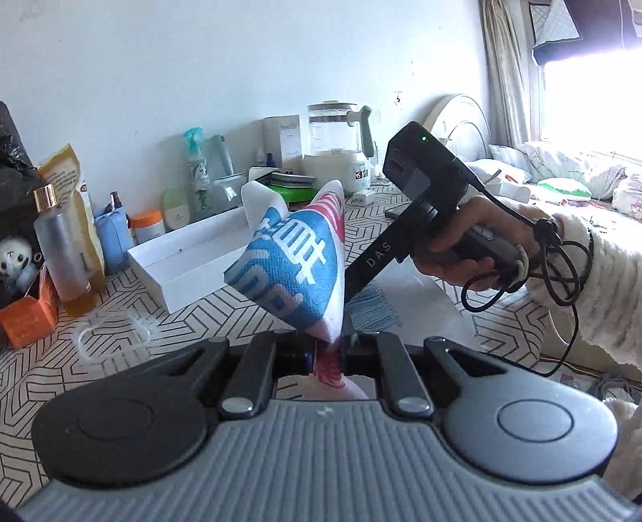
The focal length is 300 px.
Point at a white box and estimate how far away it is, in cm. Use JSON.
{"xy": [281, 131], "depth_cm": 69.5}
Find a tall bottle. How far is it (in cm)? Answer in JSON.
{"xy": [197, 162], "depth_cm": 59.2}
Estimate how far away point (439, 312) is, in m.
0.293
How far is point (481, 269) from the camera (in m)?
0.236
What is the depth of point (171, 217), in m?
0.592
